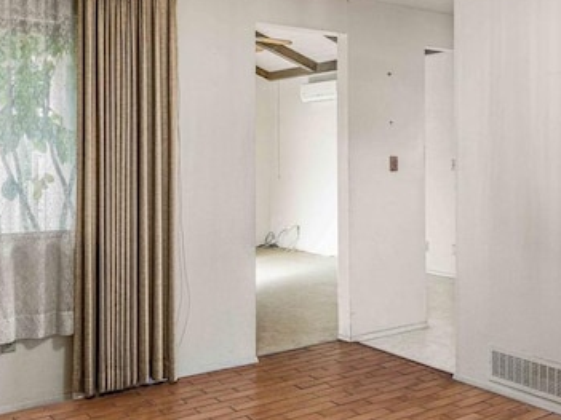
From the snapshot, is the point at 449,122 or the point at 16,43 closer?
the point at 16,43

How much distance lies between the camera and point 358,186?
516cm

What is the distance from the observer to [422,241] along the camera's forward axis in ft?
18.1

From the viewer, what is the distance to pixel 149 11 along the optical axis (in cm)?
406

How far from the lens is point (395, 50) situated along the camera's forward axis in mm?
5342

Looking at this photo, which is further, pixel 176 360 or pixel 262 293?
pixel 262 293

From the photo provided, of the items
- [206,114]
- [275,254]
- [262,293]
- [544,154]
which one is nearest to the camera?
[544,154]

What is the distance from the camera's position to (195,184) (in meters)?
4.34

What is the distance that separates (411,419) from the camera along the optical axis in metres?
3.57

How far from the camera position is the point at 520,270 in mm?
3829

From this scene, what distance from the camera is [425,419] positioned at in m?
3.57

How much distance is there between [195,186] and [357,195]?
1383 millimetres

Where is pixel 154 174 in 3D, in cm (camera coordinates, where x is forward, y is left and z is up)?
(411, 75, 21)

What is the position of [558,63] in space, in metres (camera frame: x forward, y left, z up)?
(3.57, -1.48, 0.78)

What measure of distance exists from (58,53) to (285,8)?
1620 millimetres

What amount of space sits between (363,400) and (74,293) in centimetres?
175

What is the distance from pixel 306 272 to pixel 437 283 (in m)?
1.64

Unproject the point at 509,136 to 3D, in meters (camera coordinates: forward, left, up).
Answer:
(3.87, -1.31, 0.42)

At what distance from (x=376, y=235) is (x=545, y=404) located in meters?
1.94

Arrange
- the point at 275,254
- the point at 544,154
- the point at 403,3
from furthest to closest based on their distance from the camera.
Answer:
1. the point at 275,254
2. the point at 403,3
3. the point at 544,154

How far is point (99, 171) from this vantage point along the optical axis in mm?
3906

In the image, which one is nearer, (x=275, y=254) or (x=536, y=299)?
(x=536, y=299)

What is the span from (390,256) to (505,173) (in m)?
1.63
